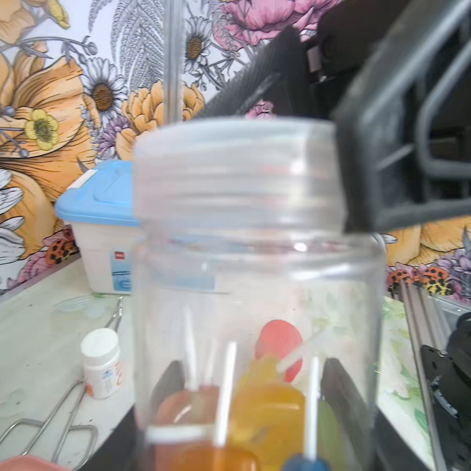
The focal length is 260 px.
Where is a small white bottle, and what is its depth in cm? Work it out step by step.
Location: (99, 345)
Opposite edges: (97, 328), (106, 397)
Size in pixels = √((106 − 97)² + (397 − 328)²) = 70 px
Physical size ≈ 9.1 cm
Depth = focal length × physical size ÷ size in pixels = 260 × 9.1 ÷ 70 = 33.8 cm
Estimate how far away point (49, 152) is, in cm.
50.9
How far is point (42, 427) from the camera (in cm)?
32.5
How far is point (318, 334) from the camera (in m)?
0.061
